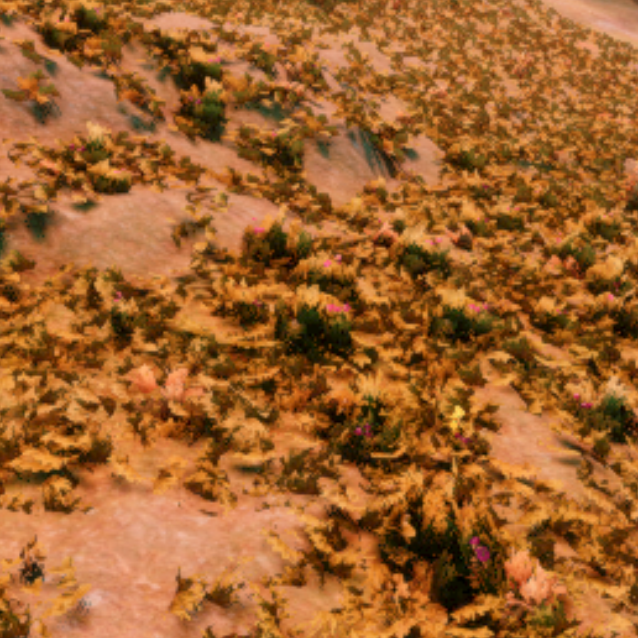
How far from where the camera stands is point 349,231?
9227 mm

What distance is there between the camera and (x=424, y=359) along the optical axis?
6.80m

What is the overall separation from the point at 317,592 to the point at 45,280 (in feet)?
13.0

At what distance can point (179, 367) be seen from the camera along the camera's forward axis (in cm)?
603

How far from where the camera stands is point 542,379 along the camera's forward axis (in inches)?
271

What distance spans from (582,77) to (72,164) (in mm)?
22799

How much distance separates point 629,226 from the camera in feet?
46.6

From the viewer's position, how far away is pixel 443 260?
8.77 m

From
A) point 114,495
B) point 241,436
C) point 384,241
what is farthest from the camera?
point 384,241

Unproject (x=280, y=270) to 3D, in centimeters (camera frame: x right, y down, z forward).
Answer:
(-39, -46, 775)

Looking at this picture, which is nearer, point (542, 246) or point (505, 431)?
point (505, 431)

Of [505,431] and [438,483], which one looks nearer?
[438,483]

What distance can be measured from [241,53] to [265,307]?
6.86m

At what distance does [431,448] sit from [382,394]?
65 centimetres

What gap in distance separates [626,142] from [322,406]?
1672 centimetres

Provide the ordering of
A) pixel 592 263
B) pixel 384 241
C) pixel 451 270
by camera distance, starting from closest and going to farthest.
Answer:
pixel 451 270 → pixel 384 241 → pixel 592 263

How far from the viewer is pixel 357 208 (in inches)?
401

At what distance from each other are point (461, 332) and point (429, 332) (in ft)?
1.07

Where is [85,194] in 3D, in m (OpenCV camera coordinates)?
(-2.36, -1.24, 7.89)

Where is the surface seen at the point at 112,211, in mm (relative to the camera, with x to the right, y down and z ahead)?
(-2016, -1029, 7637)

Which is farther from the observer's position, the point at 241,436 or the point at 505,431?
the point at 505,431

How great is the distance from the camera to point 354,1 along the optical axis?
27.5 metres

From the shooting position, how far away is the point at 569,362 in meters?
7.73
